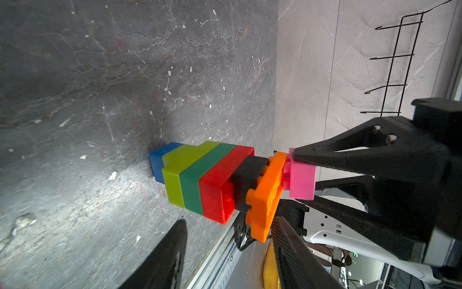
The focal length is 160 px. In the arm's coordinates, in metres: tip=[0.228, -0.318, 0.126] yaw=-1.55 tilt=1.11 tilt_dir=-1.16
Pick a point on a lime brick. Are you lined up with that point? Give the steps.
Lime brick: at (175, 175)
Where the gripper would land if lowered straight down: (122, 190)
Offset right in the image: about 0.009 m
Offset up in the image: about 0.020 m
Image right, in the arm's axes = (cos(yaw), sin(yaw)) = (cos(-1.55), sin(-1.55)) = (0.021, -1.000)
Image up, in the arm's axes = (-sin(yaw), cos(yaw)) = (1.000, 0.021)
Move = offset right * image right + offset up * image up = 0.009 * (0.021, -1.000) + 0.020 * (1.000, 0.021) = (0.020, -0.009) m
Goal = tip + move = (0.228, -0.318) + (0.020, -0.009) = (0.248, -0.327) m
Length of the move = sqrt(0.020^2 + (-0.009)^2) = 0.022 m
Lined up (within 0.02 m)? 0.022 >= 0.02, so no
